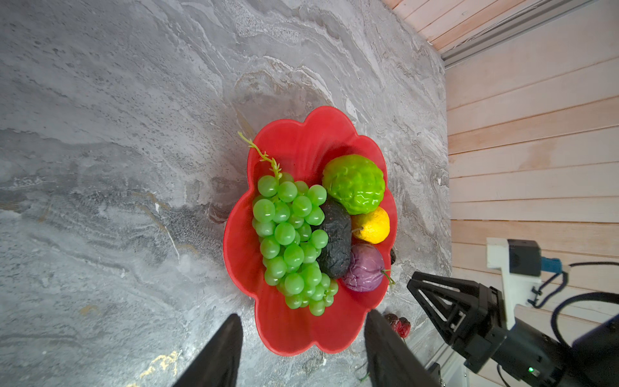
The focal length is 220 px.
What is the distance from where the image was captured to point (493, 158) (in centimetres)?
58.8

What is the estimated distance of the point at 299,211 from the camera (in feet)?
0.649

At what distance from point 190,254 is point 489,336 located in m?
0.330

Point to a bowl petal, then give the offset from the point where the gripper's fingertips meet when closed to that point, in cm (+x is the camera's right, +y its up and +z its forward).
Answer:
(295, 332), offset (-0.7, -7.3, 12.3)

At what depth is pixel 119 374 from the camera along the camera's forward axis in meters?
0.167

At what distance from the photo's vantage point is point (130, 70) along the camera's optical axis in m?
0.176

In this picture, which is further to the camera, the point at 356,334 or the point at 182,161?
the point at 356,334

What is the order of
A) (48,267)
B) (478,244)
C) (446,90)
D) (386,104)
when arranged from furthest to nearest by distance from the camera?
(446,90)
(478,244)
(386,104)
(48,267)

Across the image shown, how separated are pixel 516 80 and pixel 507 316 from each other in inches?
23.14

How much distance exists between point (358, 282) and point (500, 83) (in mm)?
663

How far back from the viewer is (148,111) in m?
0.183

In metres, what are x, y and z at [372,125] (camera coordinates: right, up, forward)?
(0.122, 0.121, 0.382)

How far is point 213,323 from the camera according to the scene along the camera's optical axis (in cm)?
21.0

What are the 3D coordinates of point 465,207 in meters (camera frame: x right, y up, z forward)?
(0.480, -0.021, 0.639)

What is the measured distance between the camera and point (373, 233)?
0.278 meters

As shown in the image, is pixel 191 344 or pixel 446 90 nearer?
pixel 191 344

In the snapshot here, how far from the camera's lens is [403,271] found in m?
0.434

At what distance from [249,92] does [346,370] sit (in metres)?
0.380
